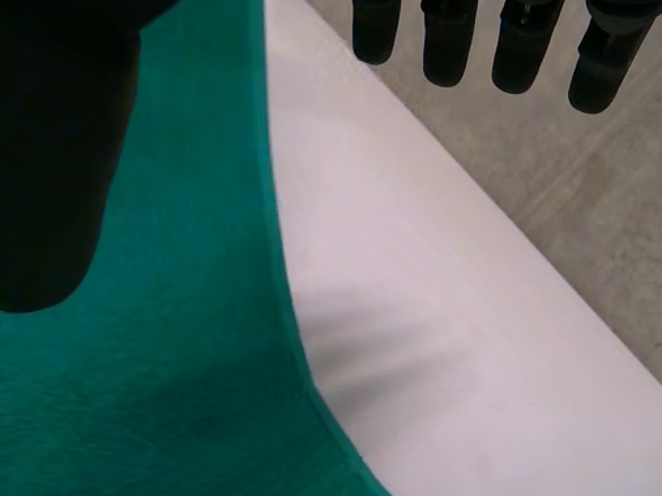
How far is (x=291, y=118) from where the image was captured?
20.48 inches

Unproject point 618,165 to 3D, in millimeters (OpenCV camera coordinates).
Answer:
(314, -91, 550)

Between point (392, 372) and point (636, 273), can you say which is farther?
point (636, 273)

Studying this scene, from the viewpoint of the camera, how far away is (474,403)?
337 mm

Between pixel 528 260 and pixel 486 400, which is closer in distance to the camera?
pixel 486 400

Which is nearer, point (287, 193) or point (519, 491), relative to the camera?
point (519, 491)

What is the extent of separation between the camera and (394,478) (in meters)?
0.261

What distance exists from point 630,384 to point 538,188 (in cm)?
24.9

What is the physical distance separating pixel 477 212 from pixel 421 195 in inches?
3.65

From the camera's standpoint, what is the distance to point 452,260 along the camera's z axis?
0.467m

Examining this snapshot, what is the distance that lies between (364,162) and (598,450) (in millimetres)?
332

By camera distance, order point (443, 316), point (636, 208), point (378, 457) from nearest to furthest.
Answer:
point (378, 457) < point (443, 316) < point (636, 208)

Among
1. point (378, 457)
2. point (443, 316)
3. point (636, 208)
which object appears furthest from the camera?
point (636, 208)

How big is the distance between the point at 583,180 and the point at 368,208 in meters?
0.283

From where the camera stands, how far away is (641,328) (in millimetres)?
540

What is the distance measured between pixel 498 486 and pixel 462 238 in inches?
10.70

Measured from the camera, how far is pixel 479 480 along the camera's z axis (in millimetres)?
290

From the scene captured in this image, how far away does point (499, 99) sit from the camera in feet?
2.125

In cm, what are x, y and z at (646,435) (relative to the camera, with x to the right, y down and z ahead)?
(27.3, 16.2, 42.5)

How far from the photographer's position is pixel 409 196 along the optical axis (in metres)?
0.526

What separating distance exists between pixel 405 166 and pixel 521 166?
0.522ft

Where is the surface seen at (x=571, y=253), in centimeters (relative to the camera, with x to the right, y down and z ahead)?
(28.2, 0.7, 59.1)

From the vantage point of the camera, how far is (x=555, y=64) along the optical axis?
59.6 cm
